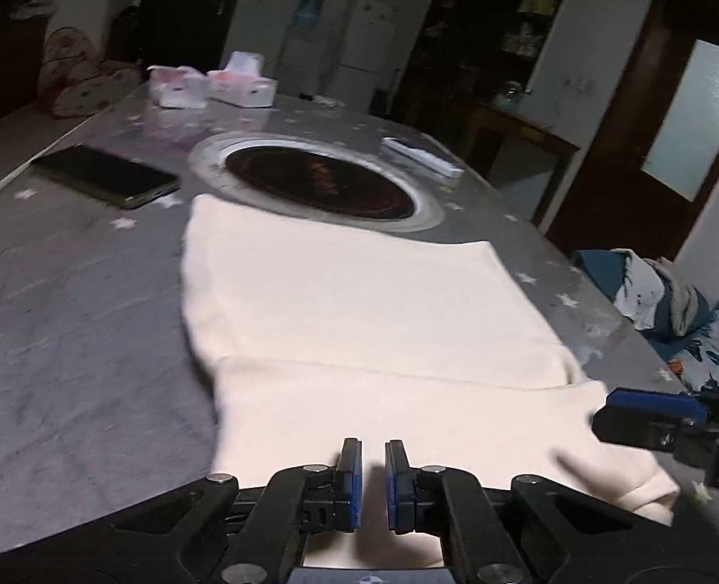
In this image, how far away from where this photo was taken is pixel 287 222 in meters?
0.355

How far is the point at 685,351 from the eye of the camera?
1172 mm

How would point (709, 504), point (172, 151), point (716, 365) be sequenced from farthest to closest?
point (716, 365) > point (172, 151) > point (709, 504)

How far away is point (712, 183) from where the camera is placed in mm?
1479

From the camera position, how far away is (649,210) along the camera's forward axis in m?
2.061

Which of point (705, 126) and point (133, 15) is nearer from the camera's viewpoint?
point (705, 126)

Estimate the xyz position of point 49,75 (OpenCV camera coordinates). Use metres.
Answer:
(-2.659, -1.971, 2.748)

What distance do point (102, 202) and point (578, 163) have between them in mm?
2606

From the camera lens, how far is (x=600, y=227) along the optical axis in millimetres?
2397

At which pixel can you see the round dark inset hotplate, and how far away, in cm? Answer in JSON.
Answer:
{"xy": [320, 176], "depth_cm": 52.9}

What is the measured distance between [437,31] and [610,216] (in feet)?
10.211

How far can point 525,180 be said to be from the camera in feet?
9.094

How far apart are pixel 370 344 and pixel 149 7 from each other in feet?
16.238

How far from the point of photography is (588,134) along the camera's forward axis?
7.385ft

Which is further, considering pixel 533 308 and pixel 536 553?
pixel 533 308

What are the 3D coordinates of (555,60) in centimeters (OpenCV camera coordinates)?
(131.7, -164.0, 250.8)

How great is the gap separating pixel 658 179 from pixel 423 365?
2.530 metres

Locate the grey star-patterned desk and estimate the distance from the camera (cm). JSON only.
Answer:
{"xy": [46, 341], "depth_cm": 18.6}

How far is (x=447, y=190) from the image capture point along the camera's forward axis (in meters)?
0.644
